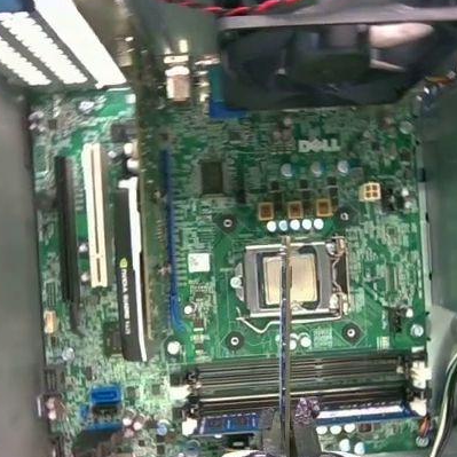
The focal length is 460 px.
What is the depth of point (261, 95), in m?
0.231
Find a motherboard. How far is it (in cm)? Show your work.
Pixel: (171, 192)
Endpoints: (40, 272), (422, 256)
Apparent size = √((422 - 40)² + (272 - 256)²) = 382 px
Real size ≈ 24.4 cm
Depth = focal length × real size / apparent size = 460 × 24.4 / 382 = 29.4 cm
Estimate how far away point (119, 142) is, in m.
0.284
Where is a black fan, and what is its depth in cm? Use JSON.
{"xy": [356, 47], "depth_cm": 18.0}
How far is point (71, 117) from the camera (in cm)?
28.5
